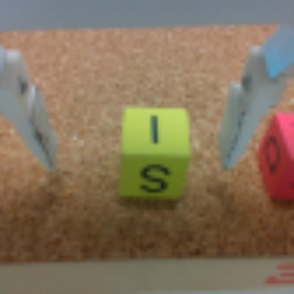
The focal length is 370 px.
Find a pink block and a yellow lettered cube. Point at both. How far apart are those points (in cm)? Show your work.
Pink block: at (274, 152), depth ≈ 20.0 cm
Yellow lettered cube: at (155, 148), depth ≈ 17.3 cm
Difference across the image ≈ 6.5 cm
Depth difference = 20.0 - 17.3 = 2.7 cm
Straight-line distance = √(difference across the image² + depth difference²) = √(6.5² + 2.7²) = 7.0 cm
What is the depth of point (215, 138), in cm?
23.5
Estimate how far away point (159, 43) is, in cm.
30.2
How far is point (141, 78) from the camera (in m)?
0.269
